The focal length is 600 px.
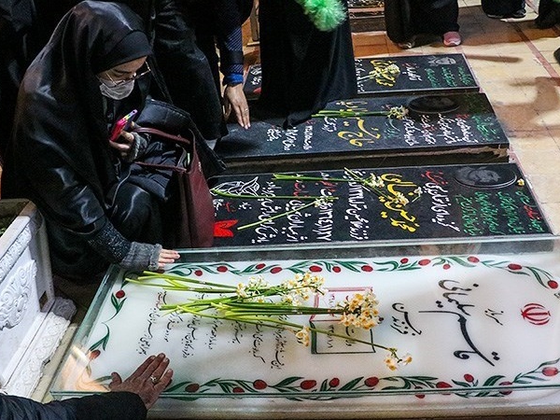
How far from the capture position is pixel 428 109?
123 inches

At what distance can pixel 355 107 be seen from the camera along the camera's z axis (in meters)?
3.24

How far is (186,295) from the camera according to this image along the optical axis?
189 centimetres

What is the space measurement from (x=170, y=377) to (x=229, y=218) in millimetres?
940

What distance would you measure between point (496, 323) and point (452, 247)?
326 mm

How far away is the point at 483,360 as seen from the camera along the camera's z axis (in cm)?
155

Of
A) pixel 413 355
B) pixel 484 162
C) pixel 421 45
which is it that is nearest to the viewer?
pixel 413 355

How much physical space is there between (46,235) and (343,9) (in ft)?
5.57

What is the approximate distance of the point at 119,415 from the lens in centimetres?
145

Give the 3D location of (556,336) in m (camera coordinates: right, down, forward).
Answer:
(0.75, 0.34, 1.58)

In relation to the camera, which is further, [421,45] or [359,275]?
[421,45]

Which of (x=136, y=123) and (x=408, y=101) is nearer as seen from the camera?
(x=136, y=123)

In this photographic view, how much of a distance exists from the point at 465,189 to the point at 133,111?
135cm

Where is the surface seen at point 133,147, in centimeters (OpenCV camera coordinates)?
(-50, -21, 209)

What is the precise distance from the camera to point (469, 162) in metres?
2.74

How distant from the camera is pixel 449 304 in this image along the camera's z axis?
1718 millimetres

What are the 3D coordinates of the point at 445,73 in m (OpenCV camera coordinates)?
(1.00, -0.83, 3.58)

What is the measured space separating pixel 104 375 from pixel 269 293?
0.51 meters

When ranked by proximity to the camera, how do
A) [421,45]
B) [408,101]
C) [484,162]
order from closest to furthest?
1. [484,162]
2. [408,101]
3. [421,45]

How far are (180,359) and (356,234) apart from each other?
88 cm

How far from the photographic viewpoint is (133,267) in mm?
1937

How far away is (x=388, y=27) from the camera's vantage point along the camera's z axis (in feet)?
14.6

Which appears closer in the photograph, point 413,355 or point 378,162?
point 413,355
